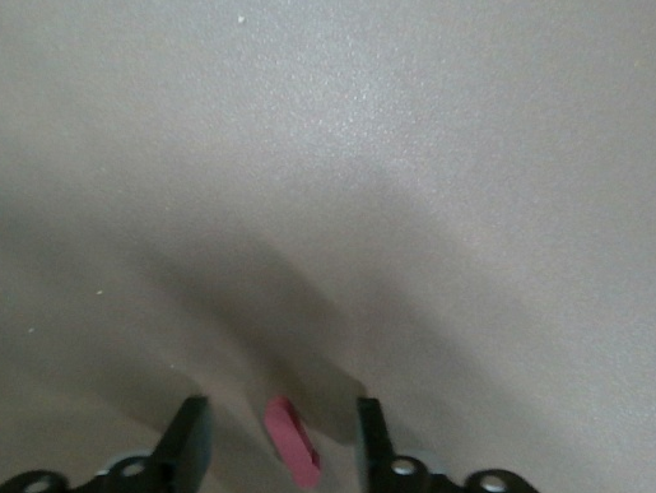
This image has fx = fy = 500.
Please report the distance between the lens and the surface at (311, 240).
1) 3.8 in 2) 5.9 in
2

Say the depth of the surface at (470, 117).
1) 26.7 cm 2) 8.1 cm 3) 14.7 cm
3

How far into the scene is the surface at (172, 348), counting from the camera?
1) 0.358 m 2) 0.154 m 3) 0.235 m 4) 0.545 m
2

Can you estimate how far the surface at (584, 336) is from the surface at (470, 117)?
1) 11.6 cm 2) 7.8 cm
2

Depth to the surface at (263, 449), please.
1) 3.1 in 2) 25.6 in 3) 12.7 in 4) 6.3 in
4

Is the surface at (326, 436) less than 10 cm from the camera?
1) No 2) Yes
1

